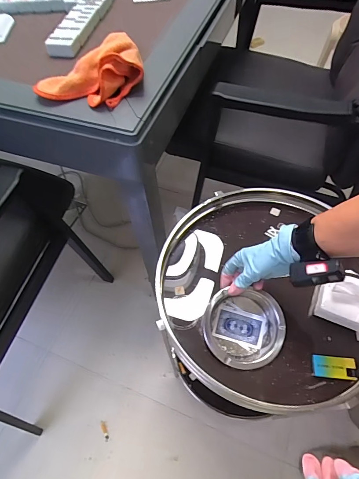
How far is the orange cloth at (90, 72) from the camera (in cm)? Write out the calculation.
Edge pixels: (39, 96), (129, 36)
True size ≈ 17.9 cm
Apparent size = √((129 - 39)² + (96 - 36)²) = 108 px
Focal length ≈ 310 px
Distance from the camera = focal length × true size / apparent size = 310 × 17.9 / 108 = 51.4 cm
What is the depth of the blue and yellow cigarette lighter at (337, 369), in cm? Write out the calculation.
Edge pixels: (312, 365), (356, 370)
True size ≈ 7.7 cm
Apparent size = √((356 - 312)² + (370 - 365)²) = 44 px
Distance from the camera = focal length × true size / apparent size = 310 × 7.7 / 44 = 54.2 cm
